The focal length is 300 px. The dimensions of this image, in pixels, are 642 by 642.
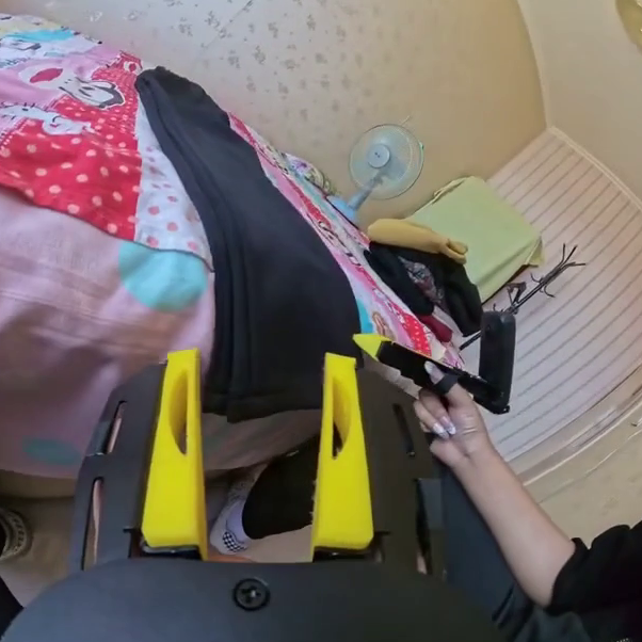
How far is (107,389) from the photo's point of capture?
14.9 cm

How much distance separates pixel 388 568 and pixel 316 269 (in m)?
0.275

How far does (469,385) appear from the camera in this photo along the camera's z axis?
13.09 inches

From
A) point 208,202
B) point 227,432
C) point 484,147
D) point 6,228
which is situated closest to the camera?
point 6,228

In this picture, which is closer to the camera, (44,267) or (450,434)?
(44,267)

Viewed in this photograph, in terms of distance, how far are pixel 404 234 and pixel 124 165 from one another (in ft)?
2.759

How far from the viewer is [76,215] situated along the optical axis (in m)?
0.122

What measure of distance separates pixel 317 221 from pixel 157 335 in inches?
25.49

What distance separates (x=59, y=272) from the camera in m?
0.108

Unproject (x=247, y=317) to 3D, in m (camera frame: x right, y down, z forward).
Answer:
(-0.049, -0.003, 0.202)

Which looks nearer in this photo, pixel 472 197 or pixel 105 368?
pixel 105 368

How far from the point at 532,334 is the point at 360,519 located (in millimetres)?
2256

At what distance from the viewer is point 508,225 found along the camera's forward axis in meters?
1.768

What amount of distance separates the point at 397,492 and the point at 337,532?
0.020 m

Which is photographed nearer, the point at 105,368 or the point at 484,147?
the point at 105,368

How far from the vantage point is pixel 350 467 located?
0.248 feet

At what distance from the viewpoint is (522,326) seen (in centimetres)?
184.6

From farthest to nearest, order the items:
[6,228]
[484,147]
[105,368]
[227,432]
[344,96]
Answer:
[484,147] → [344,96] → [227,432] → [105,368] → [6,228]

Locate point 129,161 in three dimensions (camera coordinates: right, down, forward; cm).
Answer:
(-13.3, -12.3, 17.8)

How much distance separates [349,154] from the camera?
61.55 inches

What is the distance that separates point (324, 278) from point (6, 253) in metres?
0.264

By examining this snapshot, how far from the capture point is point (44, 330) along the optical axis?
0.348 ft

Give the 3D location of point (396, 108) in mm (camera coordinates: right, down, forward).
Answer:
(448, -1152, 1433)
